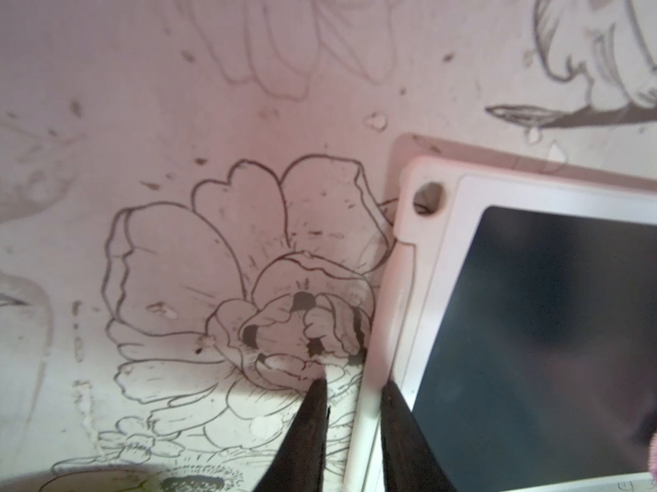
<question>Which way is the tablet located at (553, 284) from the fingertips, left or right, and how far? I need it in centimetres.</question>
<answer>The TCP must translate sideways to align with the tablet located at (553, 284), by 6.3cm right.</answer>
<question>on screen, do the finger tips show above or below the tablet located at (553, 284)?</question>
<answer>The finger tips appear below the tablet located at (553, 284) in the picture.</answer>
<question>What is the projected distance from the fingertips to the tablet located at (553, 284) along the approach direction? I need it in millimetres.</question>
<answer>Measured along the approach axis, the fingertips are short of the tablet located at (553, 284) by 10mm.</answer>
